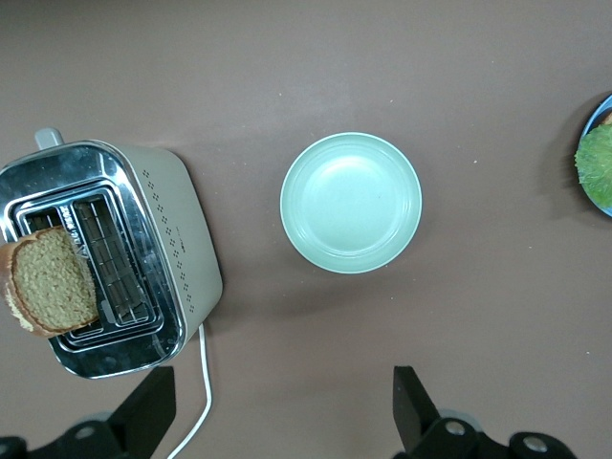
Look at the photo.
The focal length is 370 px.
**Can you tell me if the mint-green plate @ column 351, row 201 is right or left of the toaster in this shot?
A. right
B. left**
A

**hey, quick one: if someone slid the bread slice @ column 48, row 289 over to the mint-green plate @ column 351, row 201, would it be getting closer to the camera or farther from it?
A. farther
B. closer**
A

**The bread slice: which way does the mint-green plate @ column 351, row 201 have to move to get there, right or left?
A. right
B. left**
B

**width of the mint-green plate @ column 351, row 201 more than 30 centimeters?
A. No
B. Yes**
A

**Tell me if the mint-green plate @ column 351, row 201 is up or down from the bread slice in this photo.
A. up
B. down**
A

**For the mint-green plate @ column 351, row 201 to reach the toaster, which depth direction relative to the camera is needed: farther or closer?
A. closer
B. farther**
A

**If the toaster were slid to the bread slice, which way would it move in the image, down or up?
A. up
B. down**
B

